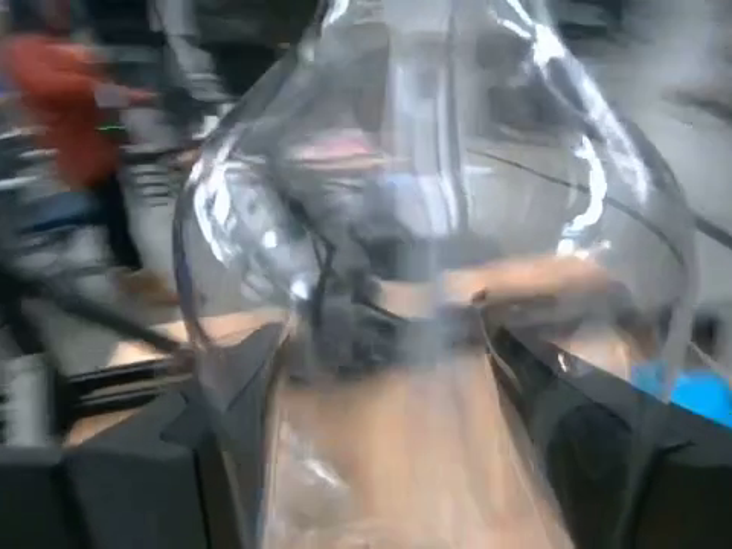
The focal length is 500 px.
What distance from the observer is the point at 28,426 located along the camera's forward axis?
578mm

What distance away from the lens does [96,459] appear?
0.123 feet

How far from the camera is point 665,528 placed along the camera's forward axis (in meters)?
0.061

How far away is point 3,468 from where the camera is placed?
32 millimetres

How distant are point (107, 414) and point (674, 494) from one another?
0.721m

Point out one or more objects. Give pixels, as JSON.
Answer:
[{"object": "clear plastic bottle", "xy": [430, 200]}]

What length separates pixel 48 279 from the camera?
567 mm

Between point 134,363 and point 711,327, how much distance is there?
2.398 ft

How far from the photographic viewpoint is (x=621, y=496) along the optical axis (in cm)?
6.8

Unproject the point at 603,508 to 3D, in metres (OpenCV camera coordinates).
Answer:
(0.034, 0.033, 0.071)

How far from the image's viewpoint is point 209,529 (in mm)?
63

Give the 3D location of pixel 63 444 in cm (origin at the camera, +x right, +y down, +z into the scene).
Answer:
(-38.6, 21.7, 59.8)

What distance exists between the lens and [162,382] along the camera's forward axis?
664 millimetres
